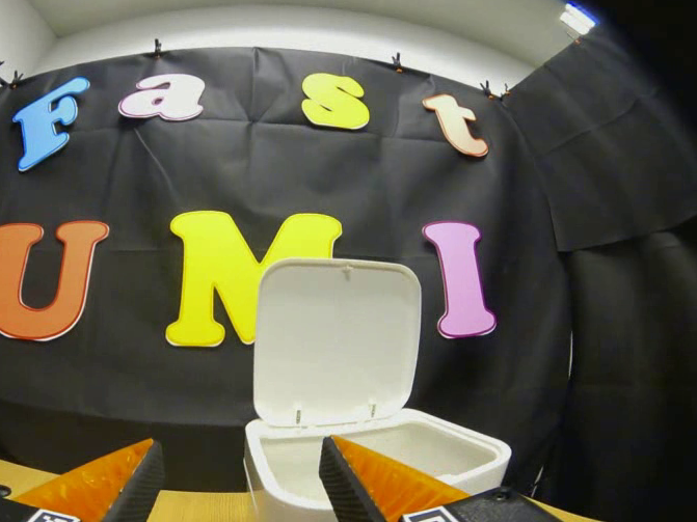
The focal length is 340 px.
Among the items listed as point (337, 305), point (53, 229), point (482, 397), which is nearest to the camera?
point (337, 305)

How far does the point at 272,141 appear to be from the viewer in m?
0.696

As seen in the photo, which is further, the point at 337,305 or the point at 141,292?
the point at 141,292

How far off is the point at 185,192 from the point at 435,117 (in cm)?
73.9

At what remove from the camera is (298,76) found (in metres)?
0.766

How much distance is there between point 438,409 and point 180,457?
55.3cm

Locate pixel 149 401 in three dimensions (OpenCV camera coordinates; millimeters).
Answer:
(-317, 261, 425)

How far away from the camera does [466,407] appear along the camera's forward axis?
667mm

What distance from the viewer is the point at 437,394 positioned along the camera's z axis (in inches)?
26.87

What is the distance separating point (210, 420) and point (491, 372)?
2.045ft

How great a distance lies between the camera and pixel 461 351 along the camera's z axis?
714mm

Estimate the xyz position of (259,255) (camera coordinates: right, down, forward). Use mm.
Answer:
(-169, -13, 616)

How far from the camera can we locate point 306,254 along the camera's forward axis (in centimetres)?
64.8

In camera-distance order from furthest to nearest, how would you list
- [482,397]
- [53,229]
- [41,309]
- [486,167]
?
[486,167], [482,397], [53,229], [41,309]

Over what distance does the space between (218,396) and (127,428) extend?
17.5cm

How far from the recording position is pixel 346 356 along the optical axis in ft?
1.077

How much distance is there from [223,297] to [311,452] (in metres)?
0.370

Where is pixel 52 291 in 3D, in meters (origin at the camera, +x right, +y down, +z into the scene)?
(-0.540, 0.045, 0.433)

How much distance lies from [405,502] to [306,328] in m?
0.243

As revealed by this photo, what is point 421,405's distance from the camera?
675 mm

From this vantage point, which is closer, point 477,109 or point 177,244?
point 177,244

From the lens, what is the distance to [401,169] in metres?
0.798
